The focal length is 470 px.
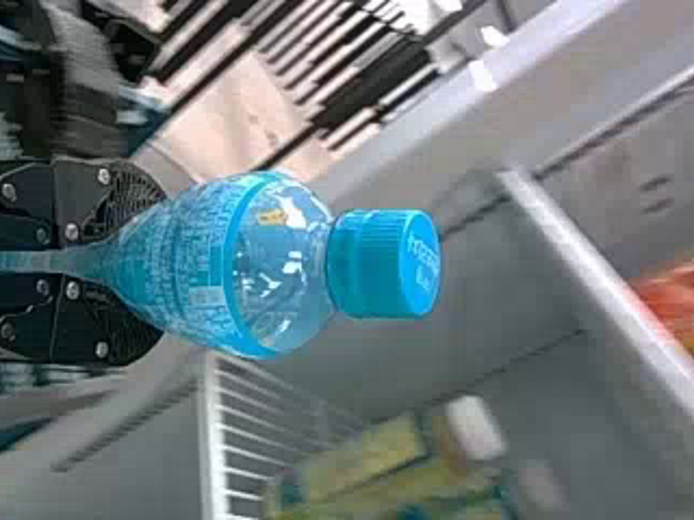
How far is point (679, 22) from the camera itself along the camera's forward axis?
12.09 inches

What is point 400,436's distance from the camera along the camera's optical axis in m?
0.324

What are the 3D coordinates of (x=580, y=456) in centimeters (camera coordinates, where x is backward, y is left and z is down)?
(-53.4, -25.3, 21.5)

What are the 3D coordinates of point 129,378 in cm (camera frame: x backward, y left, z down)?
(-43.3, 20.8, 11.3)

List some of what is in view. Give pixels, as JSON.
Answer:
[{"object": "blue bottle", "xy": [276, 271]}]

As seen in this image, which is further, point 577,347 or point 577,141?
point 577,347

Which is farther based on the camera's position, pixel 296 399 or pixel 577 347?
pixel 577 347

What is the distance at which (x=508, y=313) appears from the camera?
50.5 cm

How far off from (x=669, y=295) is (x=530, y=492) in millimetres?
208

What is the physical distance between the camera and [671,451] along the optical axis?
1.600 ft

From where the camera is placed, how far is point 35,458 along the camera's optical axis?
49.1 cm

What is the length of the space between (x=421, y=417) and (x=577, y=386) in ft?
1.044

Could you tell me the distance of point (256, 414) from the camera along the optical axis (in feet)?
1.368

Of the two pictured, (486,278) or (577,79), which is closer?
(577,79)

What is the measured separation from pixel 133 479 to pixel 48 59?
21.10 inches

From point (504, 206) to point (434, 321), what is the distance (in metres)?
0.148

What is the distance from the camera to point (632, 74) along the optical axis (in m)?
0.325

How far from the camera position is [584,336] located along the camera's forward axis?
56.9cm
